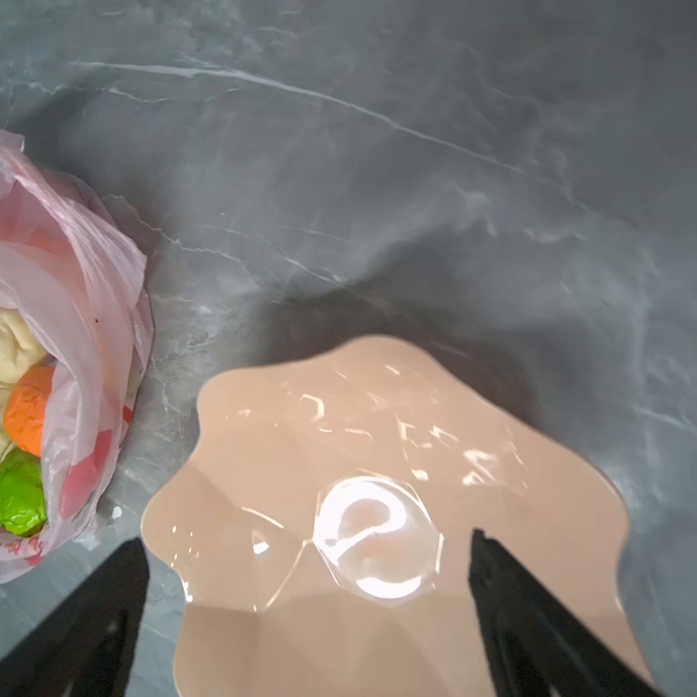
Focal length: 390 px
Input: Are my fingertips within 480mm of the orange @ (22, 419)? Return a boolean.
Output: true
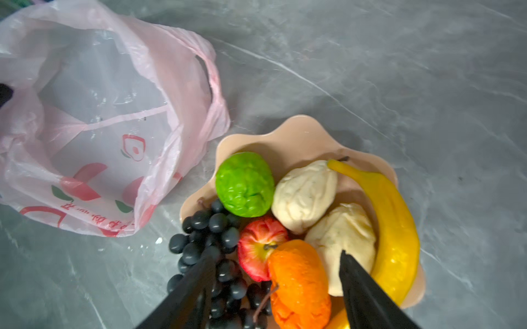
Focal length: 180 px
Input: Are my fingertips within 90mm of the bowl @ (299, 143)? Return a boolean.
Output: false
